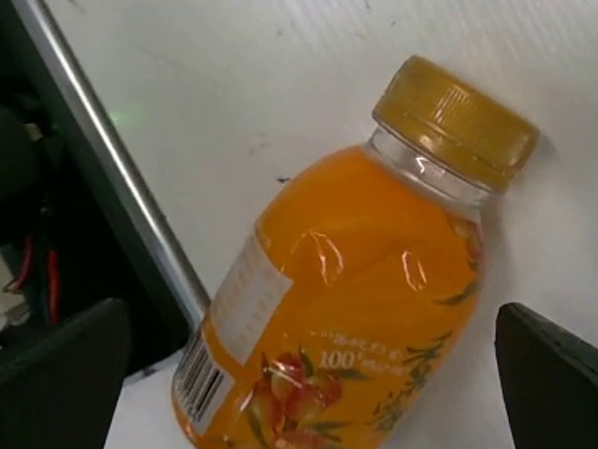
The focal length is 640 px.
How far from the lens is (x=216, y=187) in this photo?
23.0 centimetres

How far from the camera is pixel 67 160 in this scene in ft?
0.822

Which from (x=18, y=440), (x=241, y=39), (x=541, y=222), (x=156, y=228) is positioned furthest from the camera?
(x=156, y=228)

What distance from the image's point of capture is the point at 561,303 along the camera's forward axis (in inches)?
7.08

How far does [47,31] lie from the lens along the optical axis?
0.819 feet

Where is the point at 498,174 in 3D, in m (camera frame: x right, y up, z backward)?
(0.048, 0.012, -0.151)

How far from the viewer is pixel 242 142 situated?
22.0 centimetres

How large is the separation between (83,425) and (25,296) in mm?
171

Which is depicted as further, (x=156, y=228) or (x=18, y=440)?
(x=156, y=228)

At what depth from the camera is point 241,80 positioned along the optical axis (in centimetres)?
21.4

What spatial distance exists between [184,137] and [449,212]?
0.113m

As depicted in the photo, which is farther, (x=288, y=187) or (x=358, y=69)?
(x=358, y=69)

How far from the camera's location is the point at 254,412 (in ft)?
0.527

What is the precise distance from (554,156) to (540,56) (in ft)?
0.090

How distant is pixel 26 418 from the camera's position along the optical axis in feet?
0.338

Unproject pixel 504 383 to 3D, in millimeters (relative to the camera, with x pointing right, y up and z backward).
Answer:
(46, -36, -140)

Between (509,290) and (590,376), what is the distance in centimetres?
9.4

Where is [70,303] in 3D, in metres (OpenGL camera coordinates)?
(-0.093, -0.032, -0.264)

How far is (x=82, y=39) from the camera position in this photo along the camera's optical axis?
244mm

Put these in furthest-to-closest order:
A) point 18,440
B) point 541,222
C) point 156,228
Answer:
point 156,228 → point 541,222 → point 18,440

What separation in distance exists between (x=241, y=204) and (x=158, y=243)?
0.042 m

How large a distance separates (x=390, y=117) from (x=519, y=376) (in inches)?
2.66

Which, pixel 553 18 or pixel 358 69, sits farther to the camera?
pixel 358 69
